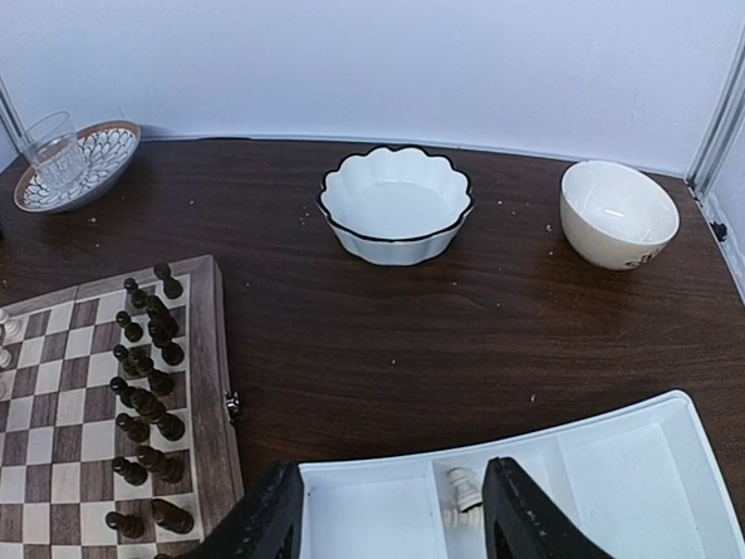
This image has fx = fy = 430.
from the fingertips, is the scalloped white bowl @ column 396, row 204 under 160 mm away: no
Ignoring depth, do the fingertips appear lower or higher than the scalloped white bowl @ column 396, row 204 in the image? lower
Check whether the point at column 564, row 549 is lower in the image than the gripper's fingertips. yes
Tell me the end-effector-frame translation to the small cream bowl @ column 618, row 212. 230 mm to the right / 29 mm down / 306 mm forward
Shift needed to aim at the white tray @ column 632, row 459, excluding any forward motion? 171 mm to the right / 142 mm down
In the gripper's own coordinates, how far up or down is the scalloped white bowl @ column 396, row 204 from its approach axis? 36 mm down
